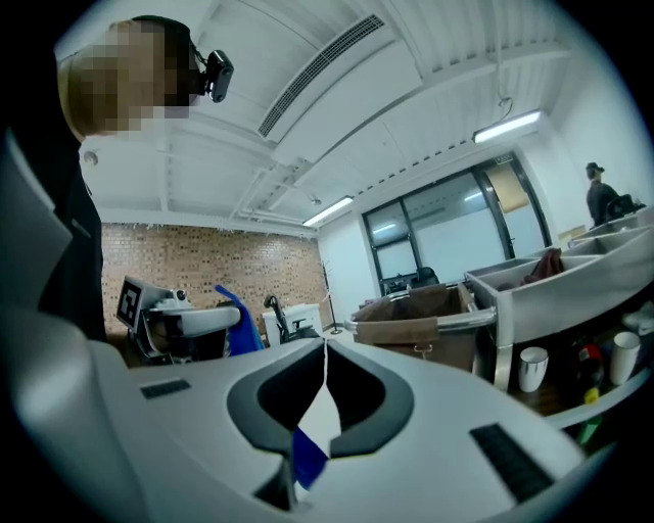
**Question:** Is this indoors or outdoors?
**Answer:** It is indoors, in a room with a white ceiling and strip lights.

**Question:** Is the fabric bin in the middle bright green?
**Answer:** No, the fabric bin is brown.

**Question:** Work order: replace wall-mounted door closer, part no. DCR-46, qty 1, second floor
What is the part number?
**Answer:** DCR-46

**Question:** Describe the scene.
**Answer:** A fisheye view from a gripper shows a bright indoor room with a white ceiling, strip lights and a tan brick-patterned wall. A person in dark clothing with a device on their cap stands close by on the left, and another person in a dark cap is in the background on the right. There is also a brown fabric bin and a pale shelf holding cups and other items.

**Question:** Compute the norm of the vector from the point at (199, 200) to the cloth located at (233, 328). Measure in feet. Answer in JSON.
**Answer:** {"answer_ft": 9.7}

